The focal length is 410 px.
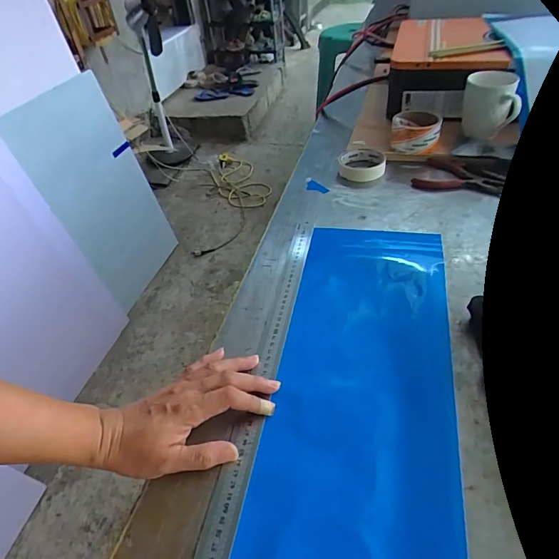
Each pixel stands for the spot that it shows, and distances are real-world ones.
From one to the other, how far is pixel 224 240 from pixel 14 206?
85.2cm

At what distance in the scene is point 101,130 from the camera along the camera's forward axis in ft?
4.817

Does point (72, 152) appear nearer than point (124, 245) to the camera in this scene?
Yes

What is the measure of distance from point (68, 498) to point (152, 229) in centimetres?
94.0

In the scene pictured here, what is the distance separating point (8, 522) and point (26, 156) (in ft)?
3.320

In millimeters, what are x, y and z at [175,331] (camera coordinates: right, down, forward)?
(-378, 187, 1496)

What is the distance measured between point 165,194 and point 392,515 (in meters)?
2.058

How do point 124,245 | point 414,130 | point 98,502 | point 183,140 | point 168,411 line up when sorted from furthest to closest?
point 183,140 → point 124,245 → point 98,502 → point 414,130 → point 168,411

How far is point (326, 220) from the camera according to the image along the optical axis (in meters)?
0.651

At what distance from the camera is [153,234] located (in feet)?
5.341

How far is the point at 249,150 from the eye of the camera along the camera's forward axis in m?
2.498

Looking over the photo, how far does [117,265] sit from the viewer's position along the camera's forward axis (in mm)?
1523

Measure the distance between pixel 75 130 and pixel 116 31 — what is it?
98.3cm

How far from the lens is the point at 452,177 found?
704mm

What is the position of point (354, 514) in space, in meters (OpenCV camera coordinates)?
(0.062, 0.194, 0.341)

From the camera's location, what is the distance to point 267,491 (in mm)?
363

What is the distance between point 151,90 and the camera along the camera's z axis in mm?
2382

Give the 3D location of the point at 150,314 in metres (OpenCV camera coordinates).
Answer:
(-0.488, 0.131, 1.564)

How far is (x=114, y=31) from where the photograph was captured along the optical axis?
2.041 metres

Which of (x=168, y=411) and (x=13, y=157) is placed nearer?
(x=168, y=411)

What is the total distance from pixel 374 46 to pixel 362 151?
536 mm

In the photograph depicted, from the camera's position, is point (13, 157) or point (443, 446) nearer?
point (443, 446)

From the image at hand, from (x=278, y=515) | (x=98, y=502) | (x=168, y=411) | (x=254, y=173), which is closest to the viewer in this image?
(x=278, y=515)
